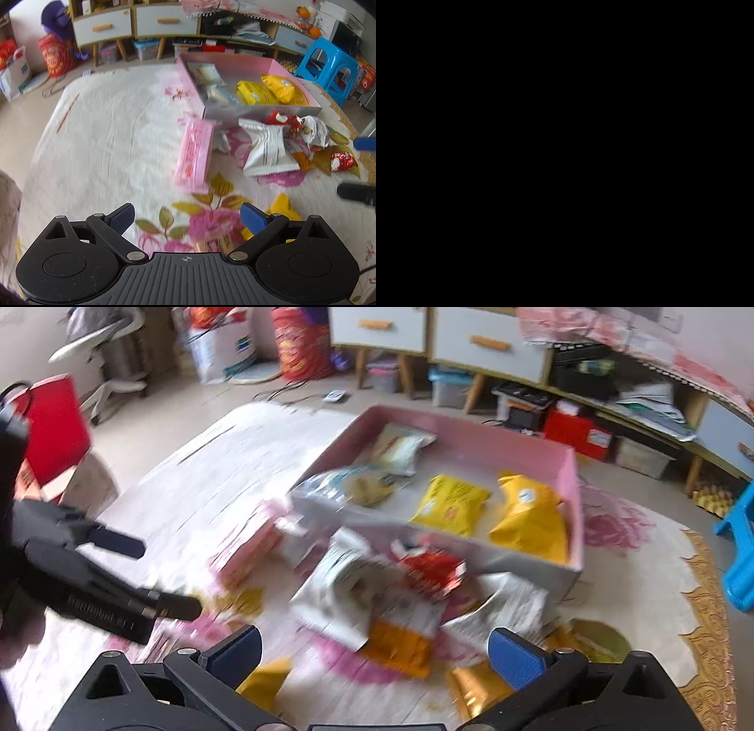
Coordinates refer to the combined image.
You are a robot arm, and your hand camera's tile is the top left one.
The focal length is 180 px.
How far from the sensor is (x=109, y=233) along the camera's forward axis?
0.075 meters

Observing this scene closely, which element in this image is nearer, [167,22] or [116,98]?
[116,98]

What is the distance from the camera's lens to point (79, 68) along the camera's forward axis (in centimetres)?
95.0

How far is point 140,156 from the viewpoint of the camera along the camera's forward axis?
0.745 ft

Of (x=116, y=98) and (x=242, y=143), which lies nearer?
(x=242, y=143)

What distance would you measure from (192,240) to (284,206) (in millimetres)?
108

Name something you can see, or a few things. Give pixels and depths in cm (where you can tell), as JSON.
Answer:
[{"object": "orange packet", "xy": [303, 160], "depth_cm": 22.1}, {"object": "sheet stand white-drawered cabinets", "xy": [103, 27], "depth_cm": 69.6}, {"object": "blue stool", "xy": [329, 68]}, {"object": "small yellow packet", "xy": [283, 206], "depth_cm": 16.9}, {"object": "large white bag", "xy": [268, 150], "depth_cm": 19.7}, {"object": "flowered sheet", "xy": [105, 140], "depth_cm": 23.8}]

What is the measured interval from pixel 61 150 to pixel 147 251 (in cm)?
20.1

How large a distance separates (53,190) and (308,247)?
10.66 inches

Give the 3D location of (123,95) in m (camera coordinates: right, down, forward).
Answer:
(-0.122, -0.126, 0.296)

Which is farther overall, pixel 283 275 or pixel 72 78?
pixel 72 78

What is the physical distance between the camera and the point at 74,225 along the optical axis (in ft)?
0.261

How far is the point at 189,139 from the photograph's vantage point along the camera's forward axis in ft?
0.658

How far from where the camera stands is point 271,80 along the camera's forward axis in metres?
0.307

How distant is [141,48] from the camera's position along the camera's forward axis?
0.925m

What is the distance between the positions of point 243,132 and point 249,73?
0.204 m

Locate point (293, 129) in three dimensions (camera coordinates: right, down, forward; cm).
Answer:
(16.2, -5.1, 23.2)

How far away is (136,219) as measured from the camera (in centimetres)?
18.2
